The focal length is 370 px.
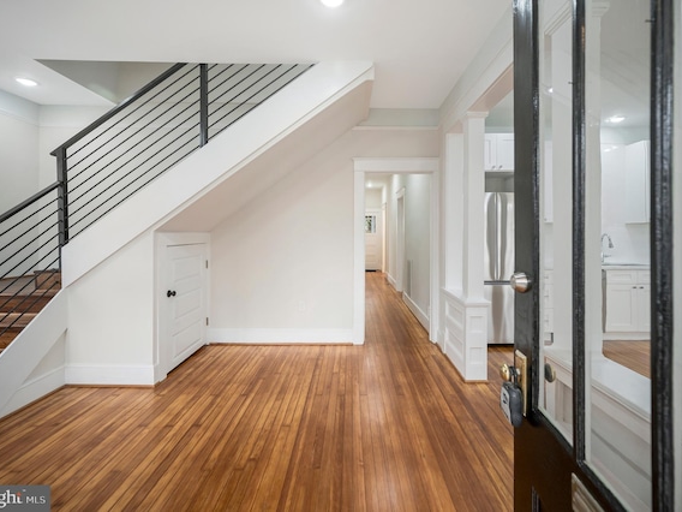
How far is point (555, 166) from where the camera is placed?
2.62ft

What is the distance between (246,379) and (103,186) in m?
3.00

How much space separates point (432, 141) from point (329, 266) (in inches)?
73.0

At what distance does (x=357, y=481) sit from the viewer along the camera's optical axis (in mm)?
1824

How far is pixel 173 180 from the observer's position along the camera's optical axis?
303 centimetres

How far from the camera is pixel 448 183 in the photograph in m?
3.73

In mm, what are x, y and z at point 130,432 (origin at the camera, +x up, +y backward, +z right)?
(-1109, -2345, -1327)

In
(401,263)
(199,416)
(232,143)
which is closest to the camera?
(199,416)

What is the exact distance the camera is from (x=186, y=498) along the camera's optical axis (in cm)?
173

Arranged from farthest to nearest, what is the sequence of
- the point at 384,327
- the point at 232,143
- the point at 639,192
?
the point at 384,327 > the point at 232,143 > the point at 639,192

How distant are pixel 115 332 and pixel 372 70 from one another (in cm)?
305

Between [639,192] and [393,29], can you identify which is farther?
[393,29]

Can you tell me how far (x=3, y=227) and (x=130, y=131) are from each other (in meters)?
1.66

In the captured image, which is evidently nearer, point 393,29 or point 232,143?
point 393,29

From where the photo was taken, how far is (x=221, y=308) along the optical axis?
168 inches

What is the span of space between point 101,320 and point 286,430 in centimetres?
190

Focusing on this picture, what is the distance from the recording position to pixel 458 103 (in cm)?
334

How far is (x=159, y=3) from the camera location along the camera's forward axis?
234 cm

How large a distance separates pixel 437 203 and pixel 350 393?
7.57ft

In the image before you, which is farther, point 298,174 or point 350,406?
point 298,174

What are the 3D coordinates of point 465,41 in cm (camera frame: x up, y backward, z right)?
(159, -269, 93)

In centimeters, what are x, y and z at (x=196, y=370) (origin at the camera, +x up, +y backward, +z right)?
(-106, -342, -133)

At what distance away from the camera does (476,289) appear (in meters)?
3.16
